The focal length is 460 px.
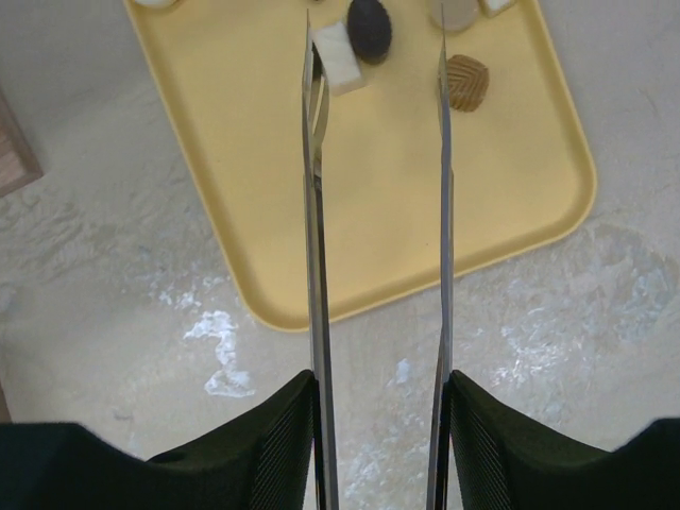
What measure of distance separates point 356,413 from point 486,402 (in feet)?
0.672

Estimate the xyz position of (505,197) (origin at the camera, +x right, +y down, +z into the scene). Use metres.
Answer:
(0.099, -0.035, 0.268)

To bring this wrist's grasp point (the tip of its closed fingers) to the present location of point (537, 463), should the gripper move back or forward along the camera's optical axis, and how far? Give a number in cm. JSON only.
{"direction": "back", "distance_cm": 8.5}

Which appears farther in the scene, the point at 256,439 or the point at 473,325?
the point at 473,325

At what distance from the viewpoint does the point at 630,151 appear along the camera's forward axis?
0.256 meters

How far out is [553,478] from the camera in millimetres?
51

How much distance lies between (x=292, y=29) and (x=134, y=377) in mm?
243

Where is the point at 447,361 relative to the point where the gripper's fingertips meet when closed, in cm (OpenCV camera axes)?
(5.4, 2.9, 13.7)

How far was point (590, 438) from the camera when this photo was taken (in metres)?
0.273

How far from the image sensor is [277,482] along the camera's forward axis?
3.36 inches

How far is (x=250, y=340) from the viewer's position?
30.2cm

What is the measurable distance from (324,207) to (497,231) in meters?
0.106

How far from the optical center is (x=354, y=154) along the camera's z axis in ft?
0.920

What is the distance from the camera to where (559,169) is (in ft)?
0.858

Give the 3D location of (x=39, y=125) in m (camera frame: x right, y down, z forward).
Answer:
(-0.188, -0.081, 0.312)

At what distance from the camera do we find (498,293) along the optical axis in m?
0.275

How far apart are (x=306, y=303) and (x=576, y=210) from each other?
173 millimetres

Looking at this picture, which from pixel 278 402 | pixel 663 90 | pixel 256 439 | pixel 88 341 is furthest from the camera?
pixel 88 341

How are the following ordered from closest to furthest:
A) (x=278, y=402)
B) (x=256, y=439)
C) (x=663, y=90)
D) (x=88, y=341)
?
1. (x=256, y=439)
2. (x=278, y=402)
3. (x=663, y=90)
4. (x=88, y=341)

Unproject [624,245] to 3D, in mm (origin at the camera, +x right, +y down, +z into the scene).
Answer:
(172, -5, 261)

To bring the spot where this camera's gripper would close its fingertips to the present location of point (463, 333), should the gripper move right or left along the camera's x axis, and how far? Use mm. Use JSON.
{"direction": "right", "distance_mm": 64}

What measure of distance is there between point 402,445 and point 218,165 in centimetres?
21.1

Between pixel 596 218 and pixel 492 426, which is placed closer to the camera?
pixel 492 426

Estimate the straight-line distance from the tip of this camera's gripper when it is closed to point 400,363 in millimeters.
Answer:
148

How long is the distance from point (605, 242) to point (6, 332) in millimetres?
389

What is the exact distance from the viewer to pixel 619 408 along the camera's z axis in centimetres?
26.8

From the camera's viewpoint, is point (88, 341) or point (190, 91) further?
point (88, 341)
